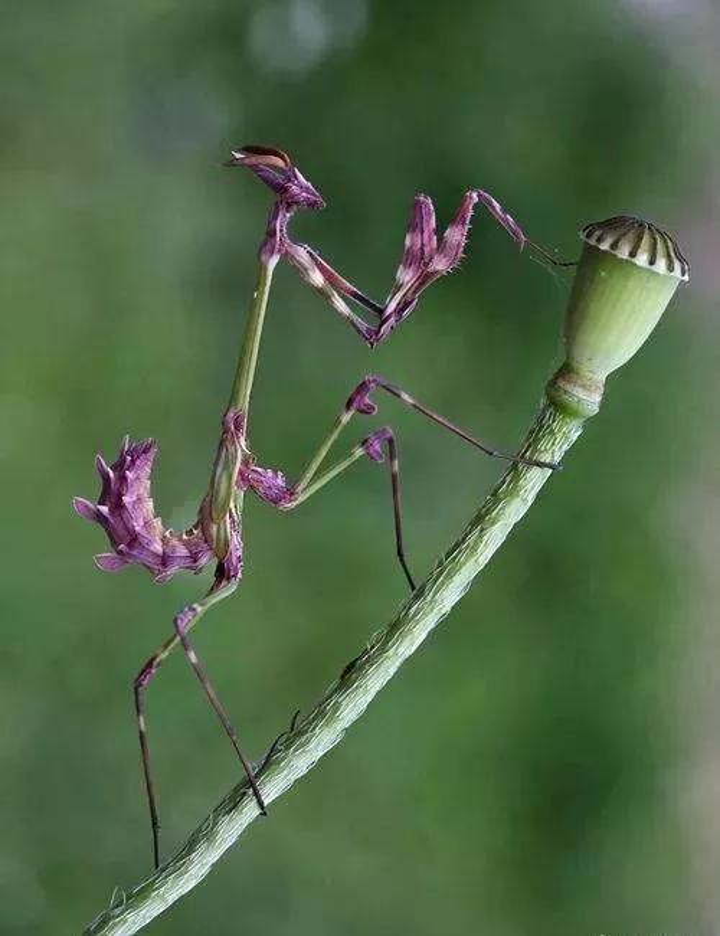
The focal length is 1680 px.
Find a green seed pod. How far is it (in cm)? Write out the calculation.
Pixel: (614, 303)
Edge pixels: (572, 406), (648, 222)
Size in the image = √((648 − 572)² + (406 − 222)²) = 199 px
Physical size ≈ 1.5 cm
Depth = focal length × physical size ÷ size in the image = 1680 × 1.5 ÷ 199 = 12.7 cm
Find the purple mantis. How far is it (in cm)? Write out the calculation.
Pixel: (235, 445)
Edge pixels: (154, 860), (419, 198)
Size in the image = √((419 − 154)² + (860 − 198)²) = 713 px
Physical size ≈ 6.8 cm
Depth = focal length × physical size ÷ size in the image = 1680 × 6.8 ÷ 713 = 16.0 cm
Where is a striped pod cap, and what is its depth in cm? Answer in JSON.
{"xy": [638, 245], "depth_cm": 12.9}
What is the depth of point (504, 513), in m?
0.131
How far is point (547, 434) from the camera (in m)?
0.131
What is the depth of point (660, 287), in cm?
13.0
